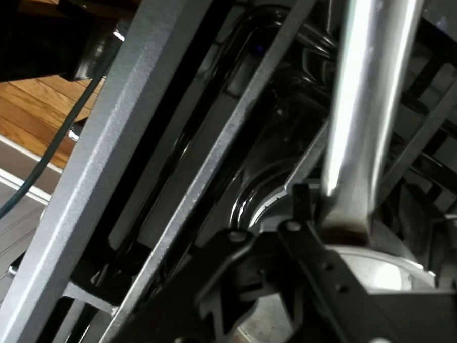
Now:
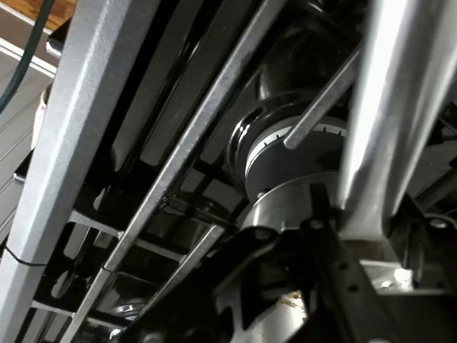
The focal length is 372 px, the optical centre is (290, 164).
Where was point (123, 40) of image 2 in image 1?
[144, 98]
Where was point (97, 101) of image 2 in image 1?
[113, 156]
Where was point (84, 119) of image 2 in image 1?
[99, 174]
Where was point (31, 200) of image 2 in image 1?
[28, 272]
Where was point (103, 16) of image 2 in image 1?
[130, 78]
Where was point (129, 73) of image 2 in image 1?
[146, 129]
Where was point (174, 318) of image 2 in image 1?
on the gripper
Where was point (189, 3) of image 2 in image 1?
[201, 76]
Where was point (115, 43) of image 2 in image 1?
[137, 101]
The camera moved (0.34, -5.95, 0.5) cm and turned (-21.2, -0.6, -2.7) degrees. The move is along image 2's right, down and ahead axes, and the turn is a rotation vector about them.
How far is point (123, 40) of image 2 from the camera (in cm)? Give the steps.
Match in image 1: (144, 98)
Lens distortion: small
Without the rotation = (144, 98) rotated by (21.2, 0.6, 2.7) degrees = (134, -69)
Shift in y = -69 - 40 = -109 px
Pixels from centre = -69 - 164 = -233 px
Depth = (focal length · move down - pixels from centre · move ahead) / shift = (372 · (-5.95) - (-233) · 0.5) / (-109) = (-2213.4 - (-116.5)) / (-109) = -2096.9 / (-109) = 19.2 cm
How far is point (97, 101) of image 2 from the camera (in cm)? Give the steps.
Match in image 1: (113, 156)
Lens distortion: small
Without the rotation = (113, 156) rotated by (21.2, 0.6, 2.7) degrees = (107, 2)
Shift in y = 2 - 101 = -99 px
Pixels from centre = 2 - 164 = -162 px
Depth = (focal length · move down - pixels from centre · move ahead) / shift = (372 · (-5.95) - (-162) · 0.5) / (-99) = (-2213.4 - (-81)) / (-99) = -2132.4 / (-99) = 21.5 cm
